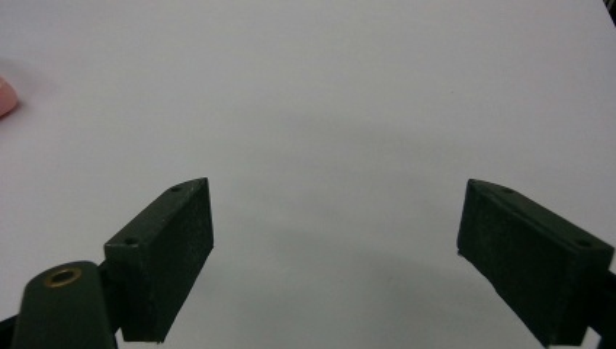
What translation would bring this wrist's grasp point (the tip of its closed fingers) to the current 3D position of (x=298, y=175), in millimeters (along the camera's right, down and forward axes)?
(-13, -6, 35)

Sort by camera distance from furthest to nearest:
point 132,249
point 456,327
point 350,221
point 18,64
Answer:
1. point 18,64
2. point 350,221
3. point 456,327
4. point 132,249

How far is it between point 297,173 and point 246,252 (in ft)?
0.140

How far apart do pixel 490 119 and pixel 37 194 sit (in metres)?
0.224

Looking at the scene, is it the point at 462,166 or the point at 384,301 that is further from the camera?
the point at 462,166

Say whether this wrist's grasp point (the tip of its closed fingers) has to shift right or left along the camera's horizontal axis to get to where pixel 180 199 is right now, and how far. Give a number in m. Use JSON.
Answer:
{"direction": "left", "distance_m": 0.040}

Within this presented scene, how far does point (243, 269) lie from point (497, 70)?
187 mm

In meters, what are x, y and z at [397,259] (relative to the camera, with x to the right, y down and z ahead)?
(0.036, 0.034, 0.125)

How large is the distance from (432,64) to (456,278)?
0.132 meters

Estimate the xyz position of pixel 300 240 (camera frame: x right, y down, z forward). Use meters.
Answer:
(-0.003, 0.027, 0.129)

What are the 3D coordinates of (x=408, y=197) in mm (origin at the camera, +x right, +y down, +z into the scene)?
(45, 10, 141)

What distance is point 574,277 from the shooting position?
61 mm

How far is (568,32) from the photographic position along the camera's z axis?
8.52 inches

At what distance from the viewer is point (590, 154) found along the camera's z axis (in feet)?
0.511

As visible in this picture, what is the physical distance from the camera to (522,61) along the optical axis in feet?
0.648

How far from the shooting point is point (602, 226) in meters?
0.134

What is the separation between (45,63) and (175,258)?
0.196 meters

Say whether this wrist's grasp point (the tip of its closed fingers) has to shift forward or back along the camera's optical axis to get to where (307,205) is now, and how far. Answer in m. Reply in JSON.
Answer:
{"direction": "forward", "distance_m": 0.026}

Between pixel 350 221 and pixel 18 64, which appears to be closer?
pixel 350 221

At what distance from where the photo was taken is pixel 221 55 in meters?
0.197

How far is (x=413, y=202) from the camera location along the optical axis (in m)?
0.140

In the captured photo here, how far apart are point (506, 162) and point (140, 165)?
0.176 metres

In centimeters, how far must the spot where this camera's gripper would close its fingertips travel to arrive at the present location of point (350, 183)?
3.5

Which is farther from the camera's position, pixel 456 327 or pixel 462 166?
pixel 462 166

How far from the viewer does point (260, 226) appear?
0.436 ft

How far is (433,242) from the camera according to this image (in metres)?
0.129

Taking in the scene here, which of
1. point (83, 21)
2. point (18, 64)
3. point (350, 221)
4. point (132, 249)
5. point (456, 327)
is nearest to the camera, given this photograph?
point (132, 249)
